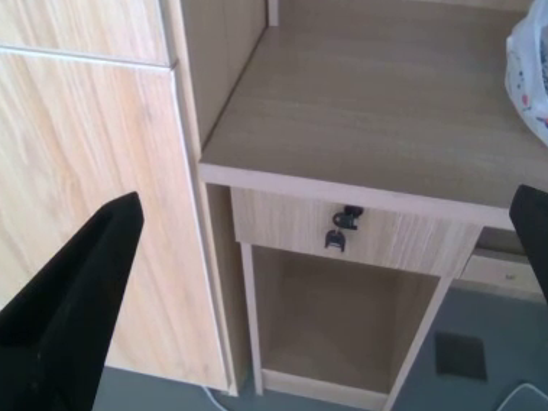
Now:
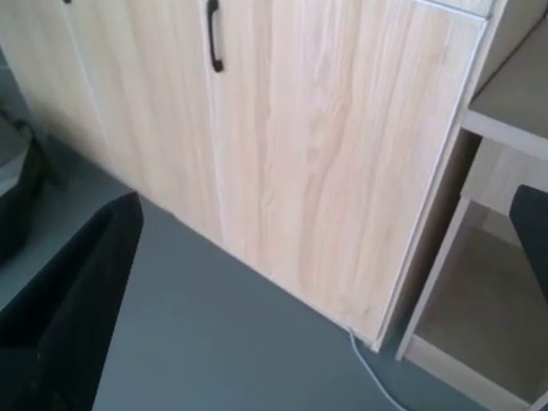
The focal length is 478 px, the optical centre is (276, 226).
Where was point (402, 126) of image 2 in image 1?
[143, 192]
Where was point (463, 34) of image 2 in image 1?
[155, 87]
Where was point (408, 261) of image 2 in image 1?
[218, 313]
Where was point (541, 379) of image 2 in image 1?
[389, 371]
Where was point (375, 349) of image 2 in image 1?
[233, 393]
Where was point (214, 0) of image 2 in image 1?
out of view
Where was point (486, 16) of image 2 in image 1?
[169, 65]
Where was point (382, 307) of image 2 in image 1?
[217, 359]
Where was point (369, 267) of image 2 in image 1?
[185, 328]
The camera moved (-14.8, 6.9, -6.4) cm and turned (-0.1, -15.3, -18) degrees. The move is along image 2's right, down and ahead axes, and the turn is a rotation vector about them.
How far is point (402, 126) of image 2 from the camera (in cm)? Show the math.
In image 1: (143, 192)
Lens distortion: small
With the camera's turn undone = (143, 192) rotated by (0.1, 15.3, 18) degrees = (288, 174)
Parallax in x = 288 - 402 = -114 px
Pixels from centre = 288 - 276 = 12 px
Depth = (focal length * move right - pixels from centre * move ahead) / parallax = (478 * (-14.8) - 12 * (-6.4)) / (-114) = (-7074.4 - (-76.8)) / (-114) = -6997.6 / (-114) = 61.4 cm
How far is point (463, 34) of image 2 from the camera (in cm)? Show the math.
In image 1: (155, 87)
Lens distortion: small
With the camera's turn undone = (155, 87) rotated by (0.1, 15.3, 18) degrees = (331, 78)
Parallax in x = 331 - 463 = -132 px
Pixels from centre = 331 - 276 = 55 px
Depth = (focal length * move right - pixels from centre * move ahead) / parallax = (478 * (-14.8) - 55 * (-6.4)) / (-132) = (-7074.4 - (-352)) / (-132) = -6722.4 / (-132) = 50.9 cm
